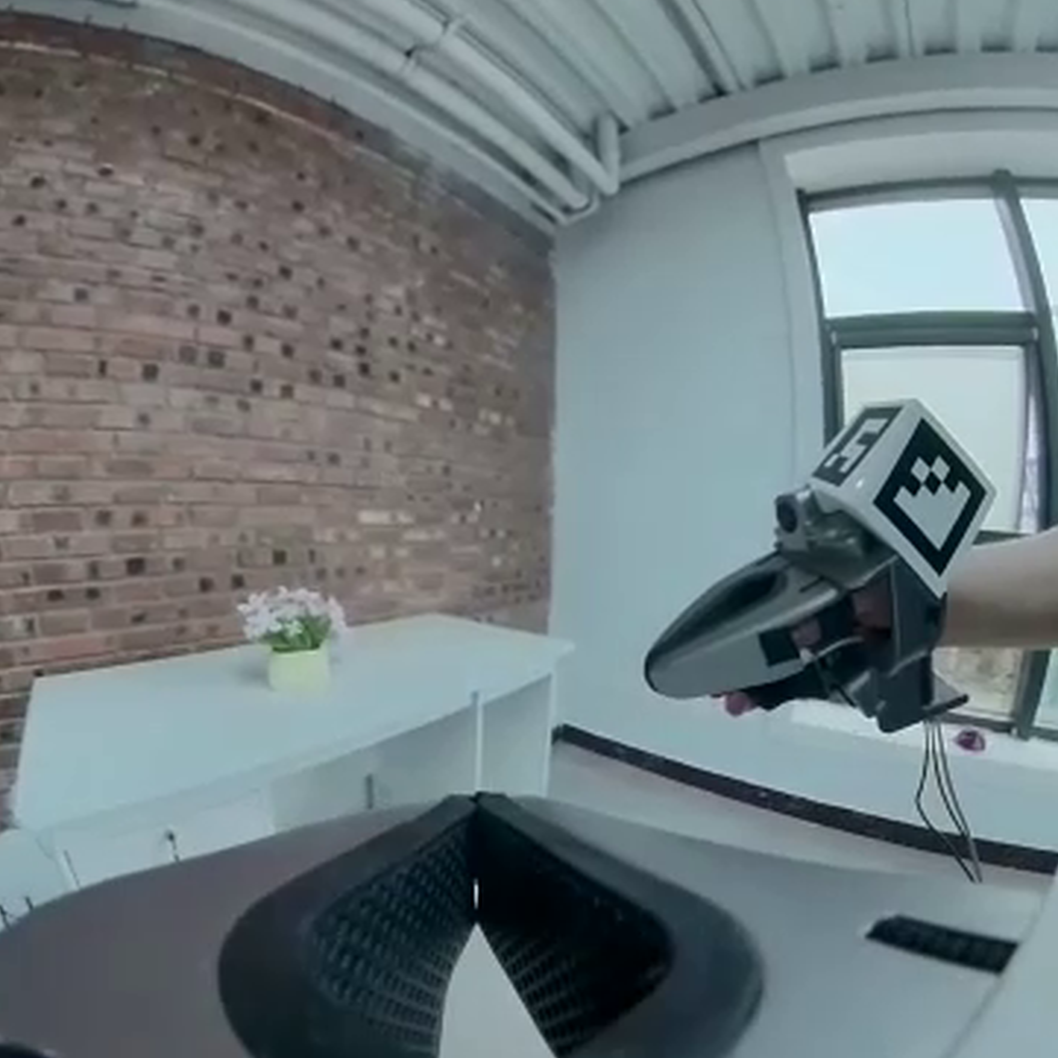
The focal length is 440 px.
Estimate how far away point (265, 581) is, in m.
1.188
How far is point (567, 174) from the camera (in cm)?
147.2
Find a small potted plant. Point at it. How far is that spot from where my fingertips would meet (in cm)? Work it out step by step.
Where the fingertips would meet: at (510, 768), depth ≈ 11.0 cm
Small potted plant: at (291, 622), depth ≈ 83.3 cm
Ahead = object depth − fingertip depth = 83.3 − 11.0 = 72.3 cm
Right of the fingertips ≈ -38.2 cm
Down from the fingertips ≈ 6.0 cm
Total distance = √(ahead² + right² + down²) = √(72.3² + (-38.2)² + 6.0²) = 82.0 cm
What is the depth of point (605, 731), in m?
2.003
